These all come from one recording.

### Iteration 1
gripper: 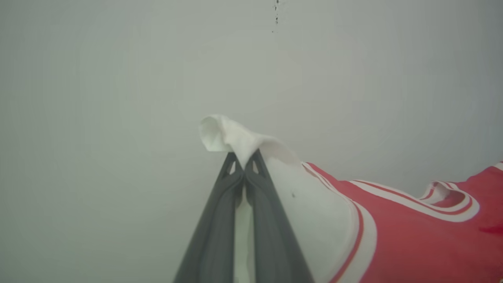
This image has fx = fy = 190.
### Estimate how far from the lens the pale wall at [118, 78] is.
Looks like 38.9 centimetres.

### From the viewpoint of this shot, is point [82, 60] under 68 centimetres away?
yes

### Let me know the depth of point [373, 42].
Looks like 45.7 centimetres.


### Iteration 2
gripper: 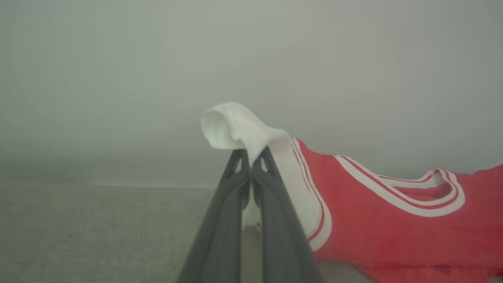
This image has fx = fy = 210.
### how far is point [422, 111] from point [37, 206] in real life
It comes to 47.8 centimetres.

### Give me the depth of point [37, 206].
Around 17.1 centimetres.

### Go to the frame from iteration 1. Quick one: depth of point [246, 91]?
Maybe 44.4 centimetres.

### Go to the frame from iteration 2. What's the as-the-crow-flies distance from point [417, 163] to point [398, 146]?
About 8.0 centimetres apart.

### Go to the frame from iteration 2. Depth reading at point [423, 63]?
Estimated at 26.5 centimetres.

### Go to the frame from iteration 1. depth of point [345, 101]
Maybe 48.6 centimetres.

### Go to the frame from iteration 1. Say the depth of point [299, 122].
That's 47.7 centimetres.

